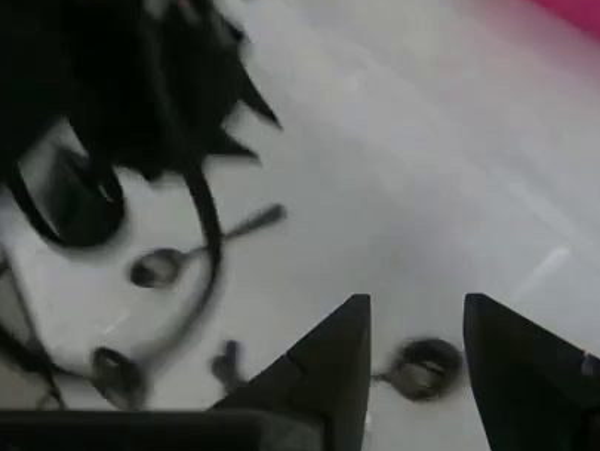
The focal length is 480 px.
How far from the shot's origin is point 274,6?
514 mm

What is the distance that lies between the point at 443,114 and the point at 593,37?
12.3 cm

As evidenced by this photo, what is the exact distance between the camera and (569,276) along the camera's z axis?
0.980ft

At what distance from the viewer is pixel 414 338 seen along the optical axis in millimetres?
345

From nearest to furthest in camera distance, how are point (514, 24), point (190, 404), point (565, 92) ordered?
point (565, 92), point (514, 24), point (190, 404)

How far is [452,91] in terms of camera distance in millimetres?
380

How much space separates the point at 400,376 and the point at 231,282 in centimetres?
18.7

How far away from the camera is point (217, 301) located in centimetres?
45.1

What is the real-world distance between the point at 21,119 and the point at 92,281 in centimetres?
43.9

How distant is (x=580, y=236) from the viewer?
301mm

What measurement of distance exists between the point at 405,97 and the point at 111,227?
0.854ft

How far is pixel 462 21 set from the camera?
39.0 cm

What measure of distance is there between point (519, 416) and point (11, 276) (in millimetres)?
676

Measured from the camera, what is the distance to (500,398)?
0.079 m

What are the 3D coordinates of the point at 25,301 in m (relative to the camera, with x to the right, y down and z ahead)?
(-0.314, 0.089, 0.601)

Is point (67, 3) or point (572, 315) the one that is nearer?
point (67, 3)

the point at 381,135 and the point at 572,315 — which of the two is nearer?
the point at 572,315

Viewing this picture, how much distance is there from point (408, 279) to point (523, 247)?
0.291 ft

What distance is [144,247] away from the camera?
52.0cm

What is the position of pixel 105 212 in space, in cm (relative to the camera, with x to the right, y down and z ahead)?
(-9.3, -0.6, 24.8)

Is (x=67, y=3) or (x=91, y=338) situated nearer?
(x=67, y=3)

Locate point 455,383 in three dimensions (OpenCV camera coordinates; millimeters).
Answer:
(103, 104, 303)

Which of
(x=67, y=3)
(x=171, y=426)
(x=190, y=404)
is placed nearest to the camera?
(x=171, y=426)
